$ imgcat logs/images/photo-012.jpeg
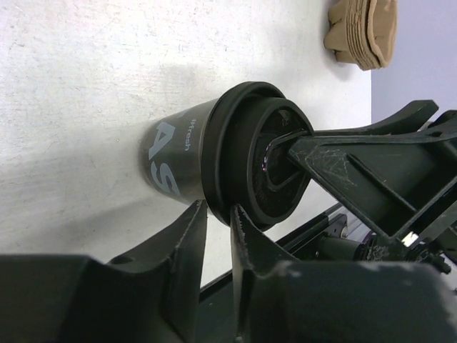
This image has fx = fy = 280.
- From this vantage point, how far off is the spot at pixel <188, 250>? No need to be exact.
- about 86 mm
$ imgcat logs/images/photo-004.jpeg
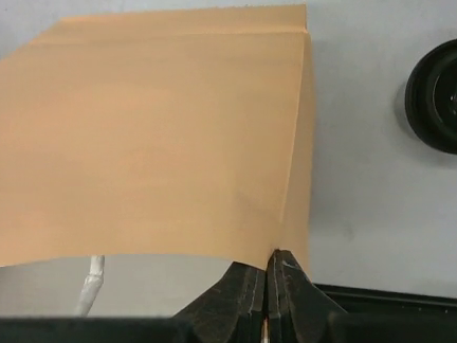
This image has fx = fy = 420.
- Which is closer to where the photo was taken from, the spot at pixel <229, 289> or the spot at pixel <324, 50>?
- the spot at pixel <229, 289>
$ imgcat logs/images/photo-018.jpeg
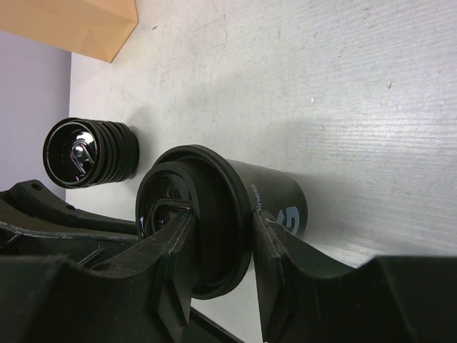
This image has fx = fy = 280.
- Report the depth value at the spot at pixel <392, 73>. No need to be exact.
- about 175 mm
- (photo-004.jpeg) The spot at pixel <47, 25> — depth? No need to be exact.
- about 432 mm
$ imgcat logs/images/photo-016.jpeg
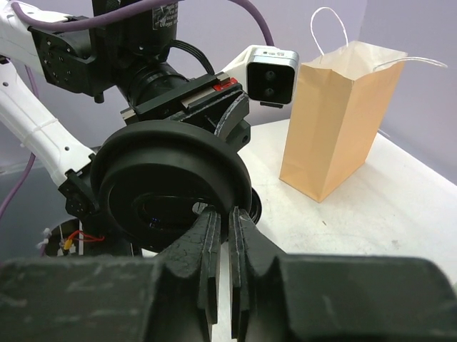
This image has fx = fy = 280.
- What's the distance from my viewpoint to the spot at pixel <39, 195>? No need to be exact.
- about 616 mm
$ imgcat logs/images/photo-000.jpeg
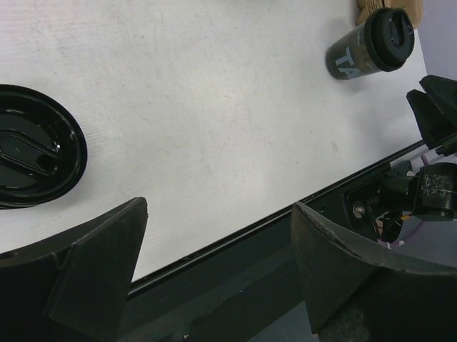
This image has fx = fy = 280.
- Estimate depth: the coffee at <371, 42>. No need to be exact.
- about 378 mm
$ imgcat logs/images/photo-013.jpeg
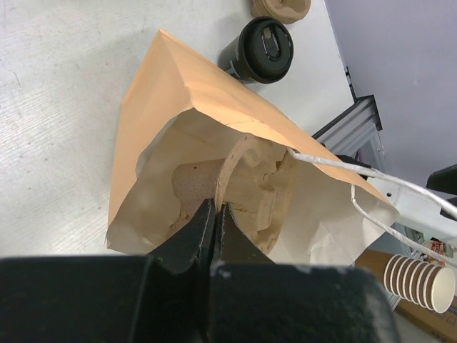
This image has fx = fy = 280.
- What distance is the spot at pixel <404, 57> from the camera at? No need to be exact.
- about 569 mm
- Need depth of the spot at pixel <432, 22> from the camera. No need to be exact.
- about 505 mm
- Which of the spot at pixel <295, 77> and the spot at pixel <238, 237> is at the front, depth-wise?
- the spot at pixel <238, 237>
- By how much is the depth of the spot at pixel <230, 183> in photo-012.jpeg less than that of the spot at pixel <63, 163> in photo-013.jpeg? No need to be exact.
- 216 mm
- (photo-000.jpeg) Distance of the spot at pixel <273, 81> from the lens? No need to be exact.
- about 419 mm
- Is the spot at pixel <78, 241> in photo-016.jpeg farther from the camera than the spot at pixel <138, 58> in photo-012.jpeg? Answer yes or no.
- yes
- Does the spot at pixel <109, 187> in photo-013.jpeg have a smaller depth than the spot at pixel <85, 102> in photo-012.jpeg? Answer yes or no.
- no
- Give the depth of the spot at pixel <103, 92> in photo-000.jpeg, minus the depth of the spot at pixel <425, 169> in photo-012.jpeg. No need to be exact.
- 144 mm
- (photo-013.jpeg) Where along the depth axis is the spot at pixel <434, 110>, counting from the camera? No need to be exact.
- about 584 mm
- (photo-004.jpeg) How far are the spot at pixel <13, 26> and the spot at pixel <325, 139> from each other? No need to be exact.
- about 329 mm
